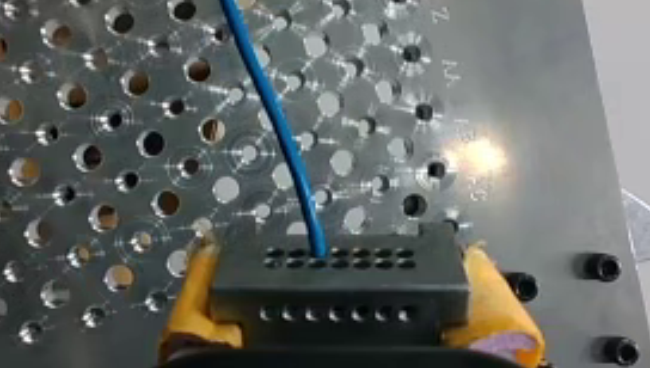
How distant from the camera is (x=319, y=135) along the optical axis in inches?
9.35

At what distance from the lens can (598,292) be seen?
0.820 ft

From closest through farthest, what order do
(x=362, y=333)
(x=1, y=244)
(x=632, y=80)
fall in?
(x=362, y=333) → (x=1, y=244) → (x=632, y=80)

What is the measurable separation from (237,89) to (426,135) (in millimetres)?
65

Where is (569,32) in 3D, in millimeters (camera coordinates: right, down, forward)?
(84, -52, 245)

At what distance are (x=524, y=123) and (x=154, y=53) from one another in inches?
4.94

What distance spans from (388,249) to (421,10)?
0.453 ft

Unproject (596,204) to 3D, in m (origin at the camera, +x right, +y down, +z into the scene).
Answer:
(0.094, 0.007, 0.249)

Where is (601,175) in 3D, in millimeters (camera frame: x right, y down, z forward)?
(95, -3, 248)

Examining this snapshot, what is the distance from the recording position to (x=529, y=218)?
246 millimetres

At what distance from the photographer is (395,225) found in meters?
0.242

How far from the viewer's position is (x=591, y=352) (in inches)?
9.86

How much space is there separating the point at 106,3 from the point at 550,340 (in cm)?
18.6

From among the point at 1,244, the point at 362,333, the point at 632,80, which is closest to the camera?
the point at 362,333

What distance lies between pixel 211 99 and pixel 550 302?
0.441 ft

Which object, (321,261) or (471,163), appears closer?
(321,261)

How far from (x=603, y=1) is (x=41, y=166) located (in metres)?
0.202

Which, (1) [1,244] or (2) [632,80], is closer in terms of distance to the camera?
(1) [1,244]

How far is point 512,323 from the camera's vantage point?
11.3 cm

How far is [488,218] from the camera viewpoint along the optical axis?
24.5 cm

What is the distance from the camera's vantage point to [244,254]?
12.1 centimetres

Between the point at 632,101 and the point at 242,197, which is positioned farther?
the point at 632,101

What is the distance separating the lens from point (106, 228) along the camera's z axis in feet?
0.764
